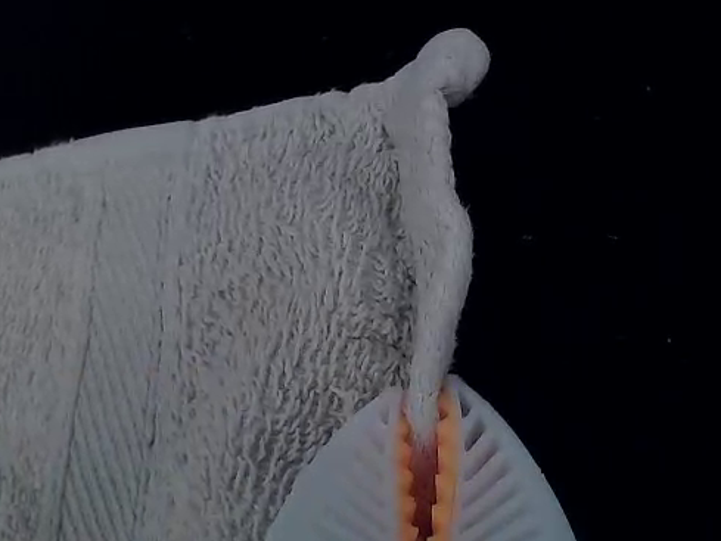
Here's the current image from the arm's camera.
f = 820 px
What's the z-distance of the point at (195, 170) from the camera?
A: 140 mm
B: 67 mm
A
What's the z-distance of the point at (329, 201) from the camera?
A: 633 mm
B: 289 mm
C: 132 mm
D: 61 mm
C
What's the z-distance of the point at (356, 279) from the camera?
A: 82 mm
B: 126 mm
B
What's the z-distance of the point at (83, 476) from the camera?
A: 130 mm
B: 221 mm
A
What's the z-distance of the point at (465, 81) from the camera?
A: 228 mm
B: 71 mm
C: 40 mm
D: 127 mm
D
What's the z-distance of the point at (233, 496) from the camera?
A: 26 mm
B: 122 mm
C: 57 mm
B
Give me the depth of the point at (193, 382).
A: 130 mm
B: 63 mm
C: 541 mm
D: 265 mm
A
